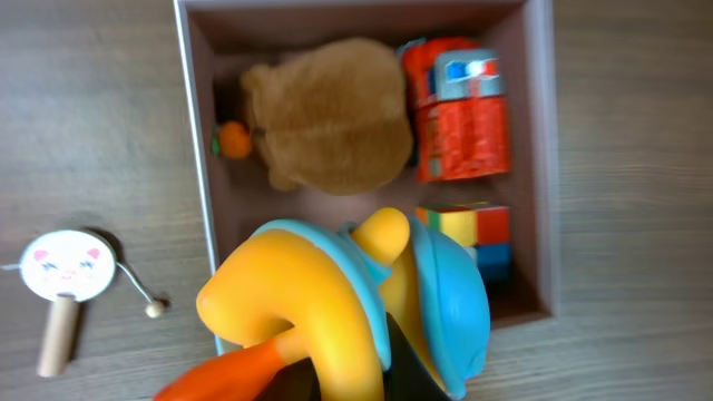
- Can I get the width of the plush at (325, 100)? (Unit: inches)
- ~3.6 inches
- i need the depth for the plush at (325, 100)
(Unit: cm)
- ~19.0 centimetres
